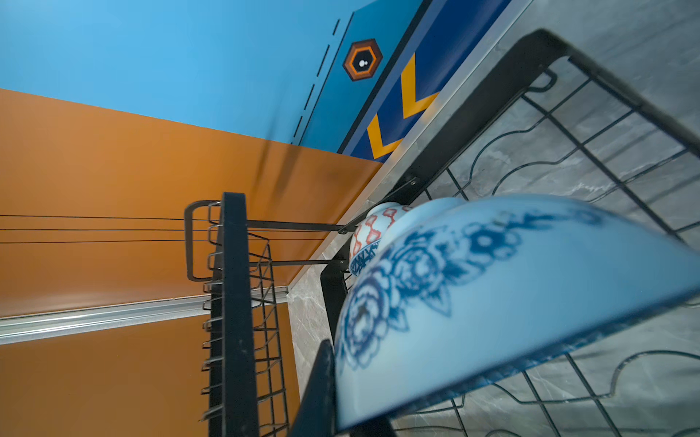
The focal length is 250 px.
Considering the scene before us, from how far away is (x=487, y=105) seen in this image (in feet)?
0.733

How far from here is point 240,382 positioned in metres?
0.140

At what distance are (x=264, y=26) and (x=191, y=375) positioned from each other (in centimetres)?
78.7

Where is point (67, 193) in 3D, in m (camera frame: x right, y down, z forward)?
(-0.368, -0.023, 0.329)

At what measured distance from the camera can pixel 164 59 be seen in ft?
0.777

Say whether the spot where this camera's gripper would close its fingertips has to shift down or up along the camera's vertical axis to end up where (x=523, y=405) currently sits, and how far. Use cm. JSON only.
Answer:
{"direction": "down", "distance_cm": 11.4}

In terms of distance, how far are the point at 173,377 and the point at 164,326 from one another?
127mm

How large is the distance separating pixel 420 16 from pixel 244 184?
320mm

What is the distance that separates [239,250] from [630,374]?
29.0 centimetres

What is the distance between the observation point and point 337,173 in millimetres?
440

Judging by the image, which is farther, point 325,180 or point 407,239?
point 325,180

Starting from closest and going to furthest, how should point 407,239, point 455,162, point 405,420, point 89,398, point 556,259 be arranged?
point 556,259, point 407,239, point 455,162, point 405,420, point 89,398

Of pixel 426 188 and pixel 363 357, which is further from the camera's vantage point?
pixel 426 188

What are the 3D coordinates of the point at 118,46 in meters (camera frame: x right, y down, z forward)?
(-0.199, -0.139, 0.219)

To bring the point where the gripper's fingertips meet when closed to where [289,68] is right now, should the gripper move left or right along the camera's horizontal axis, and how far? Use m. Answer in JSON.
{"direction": "left", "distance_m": 0.057}

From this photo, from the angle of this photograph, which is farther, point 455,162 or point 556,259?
point 455,162

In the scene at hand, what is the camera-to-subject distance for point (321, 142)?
371 mm

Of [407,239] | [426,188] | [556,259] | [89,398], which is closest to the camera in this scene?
[556,259]

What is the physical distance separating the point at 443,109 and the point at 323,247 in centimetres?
39.9

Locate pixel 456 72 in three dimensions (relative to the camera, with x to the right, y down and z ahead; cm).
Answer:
(15.0, -17.2, 32.2)

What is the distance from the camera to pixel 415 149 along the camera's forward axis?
0.355 m

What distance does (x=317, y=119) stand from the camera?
335mm

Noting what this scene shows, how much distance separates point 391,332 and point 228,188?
0.397m

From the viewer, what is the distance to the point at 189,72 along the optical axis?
0.825 feet

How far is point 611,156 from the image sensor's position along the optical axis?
18.1 cm

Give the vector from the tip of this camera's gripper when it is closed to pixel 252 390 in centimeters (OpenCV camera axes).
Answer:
(-5.0, 4.6, 4.6)

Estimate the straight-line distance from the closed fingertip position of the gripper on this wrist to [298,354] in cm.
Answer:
70.7
